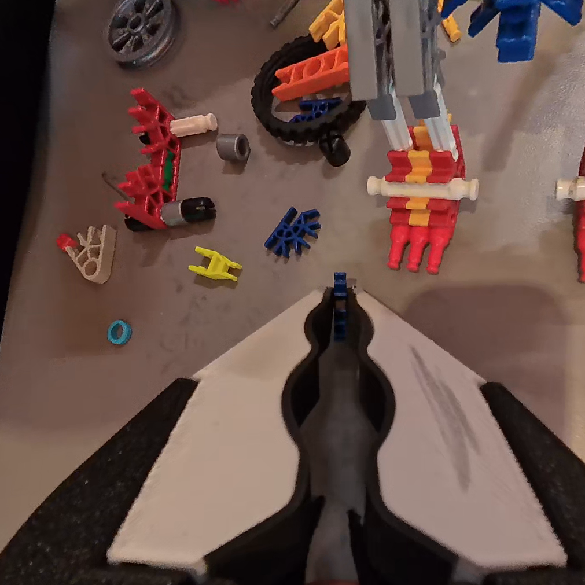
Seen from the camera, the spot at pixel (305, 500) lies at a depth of 7.0 cm.
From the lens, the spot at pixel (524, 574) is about 5.5 cm away.
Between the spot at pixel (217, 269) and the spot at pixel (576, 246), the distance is 12.0 cm.
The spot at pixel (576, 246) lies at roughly 13.0 cm from the camera.
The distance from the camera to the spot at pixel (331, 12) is 17.8 cm.
